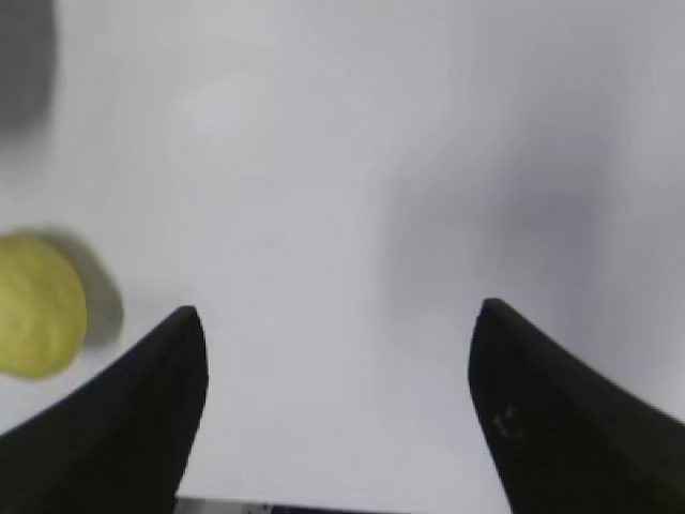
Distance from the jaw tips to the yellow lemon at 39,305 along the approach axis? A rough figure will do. Roughly 0.13 metres ahead of the tips.
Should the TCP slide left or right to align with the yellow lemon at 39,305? Left, I think.
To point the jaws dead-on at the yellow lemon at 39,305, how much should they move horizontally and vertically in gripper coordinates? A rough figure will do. It's 0.15 metres left and 0.07 metres down in the gripper's frame.
